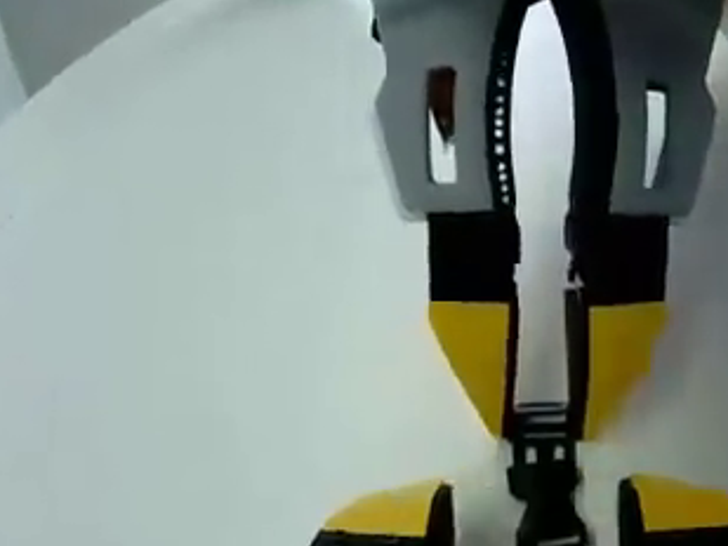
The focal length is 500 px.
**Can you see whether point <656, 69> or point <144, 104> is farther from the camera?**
point <144, 104>

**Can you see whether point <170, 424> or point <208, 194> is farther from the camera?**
point <208, 194>

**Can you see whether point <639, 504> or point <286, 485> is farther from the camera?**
point <286, 485>

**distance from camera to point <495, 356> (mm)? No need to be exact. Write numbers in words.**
one hundred twenty-seven millimetres

